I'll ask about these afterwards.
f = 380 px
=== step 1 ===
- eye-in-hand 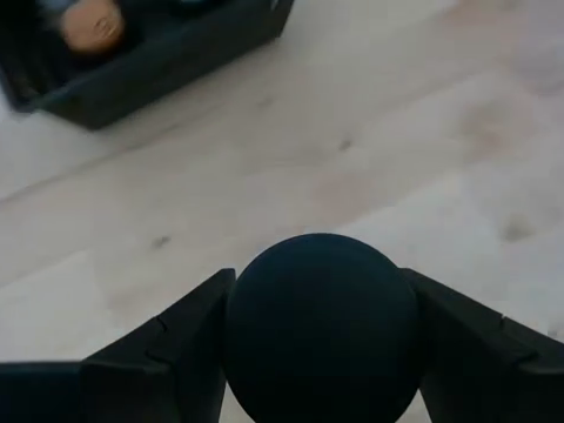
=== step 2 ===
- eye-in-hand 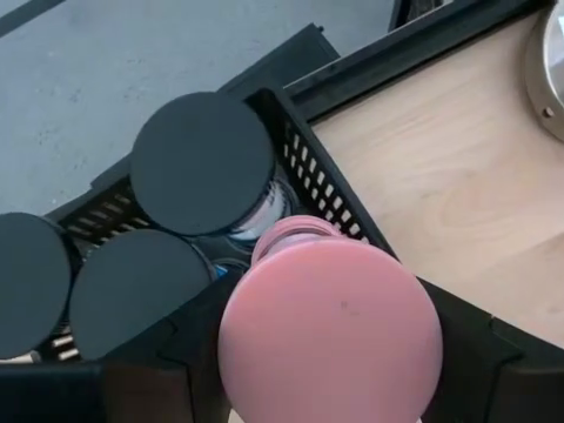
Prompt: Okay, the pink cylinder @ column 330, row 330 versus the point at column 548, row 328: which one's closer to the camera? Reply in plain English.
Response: The pink cylinder @ column 330, row 330, by the look of it.

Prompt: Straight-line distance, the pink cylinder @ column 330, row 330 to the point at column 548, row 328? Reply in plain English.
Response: 17.4 cm or so.

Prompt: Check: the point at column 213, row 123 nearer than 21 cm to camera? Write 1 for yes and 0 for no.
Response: 1

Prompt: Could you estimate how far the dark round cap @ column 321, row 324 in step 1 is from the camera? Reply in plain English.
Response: About 8.2 cm.

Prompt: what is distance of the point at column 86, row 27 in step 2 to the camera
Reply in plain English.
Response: That's 125.3 cm.

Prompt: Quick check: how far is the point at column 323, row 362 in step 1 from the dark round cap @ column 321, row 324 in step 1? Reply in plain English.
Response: About 0.8 cm, straight-line.

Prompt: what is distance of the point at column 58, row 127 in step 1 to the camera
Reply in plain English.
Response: Depth: 22.0 cm.

